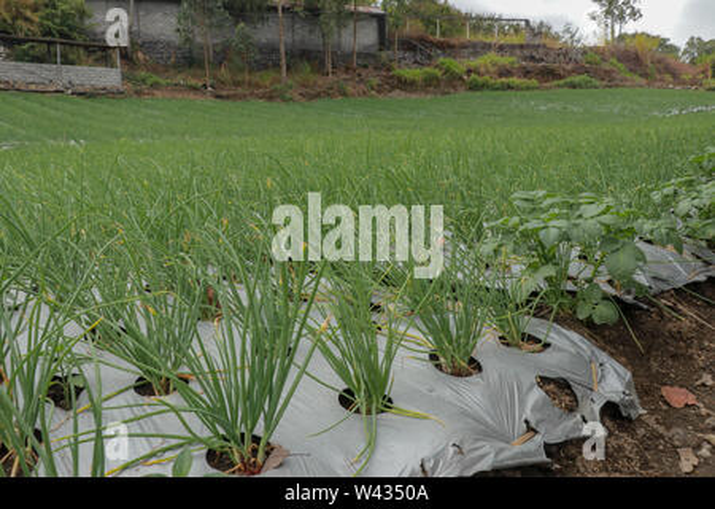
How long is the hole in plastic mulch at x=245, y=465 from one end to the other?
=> Based on the photo, the length of the hole in plastic mulch at x=245, y=465 is estimated at 3.8 inches.
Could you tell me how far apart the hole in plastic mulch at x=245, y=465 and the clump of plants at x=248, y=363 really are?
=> As the crow flies, the hole in plastic mulch at x=245, y=465 to the clump of plants at x=248, y=363 is 5.9 inches.
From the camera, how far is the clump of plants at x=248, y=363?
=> The scene depth at the clump of plants at x=248, y=363 is 35.0 inches.
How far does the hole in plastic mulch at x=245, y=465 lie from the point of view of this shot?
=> The hole in plastic mulch at x=245, y=465 is at a depth of 33.0 inches.
